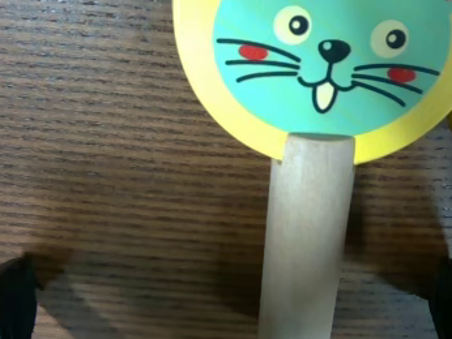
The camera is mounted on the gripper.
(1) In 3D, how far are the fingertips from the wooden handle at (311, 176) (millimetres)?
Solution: 37
